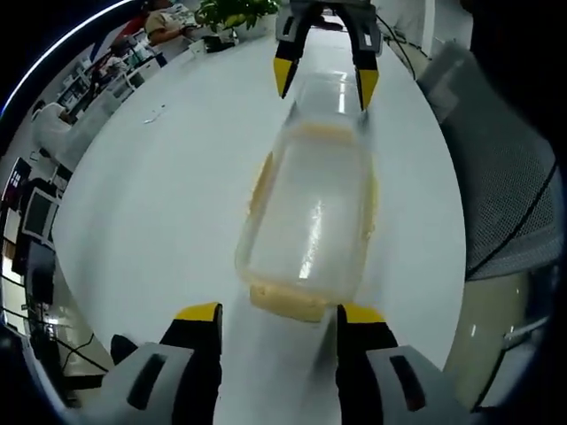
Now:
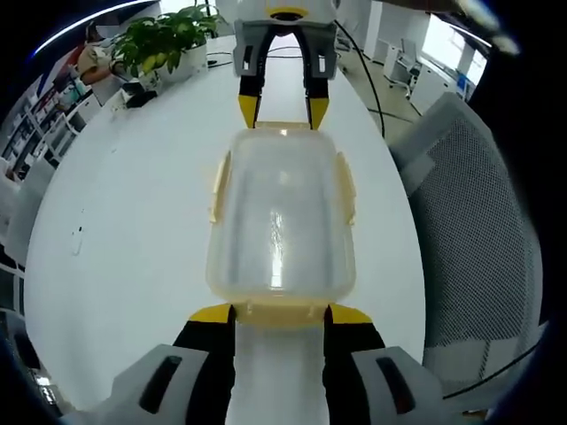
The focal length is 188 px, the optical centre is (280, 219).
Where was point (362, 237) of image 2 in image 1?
[389, 103]
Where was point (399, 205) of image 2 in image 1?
[418, 101]
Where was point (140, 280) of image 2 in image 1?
[219, 111]
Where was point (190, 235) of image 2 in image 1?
[269, 89]
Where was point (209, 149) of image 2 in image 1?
hidden
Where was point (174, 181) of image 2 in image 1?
[258, 72]
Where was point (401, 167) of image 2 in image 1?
[425, 94]
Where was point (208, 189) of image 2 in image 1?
hidden
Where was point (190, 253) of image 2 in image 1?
[268, 95]
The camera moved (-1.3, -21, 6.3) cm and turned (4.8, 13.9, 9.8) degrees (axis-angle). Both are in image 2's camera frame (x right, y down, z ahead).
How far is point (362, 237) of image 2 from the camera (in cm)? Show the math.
Match in image 1: (389, 103)
Lens distortion: too large to triangulate
Depth by eye ~ 20.5 cm
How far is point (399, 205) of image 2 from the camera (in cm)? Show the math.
Match in image 1: (418, 101)
Lens distortion: too large to triangulate
Depth by eye ~ 22.5 cm
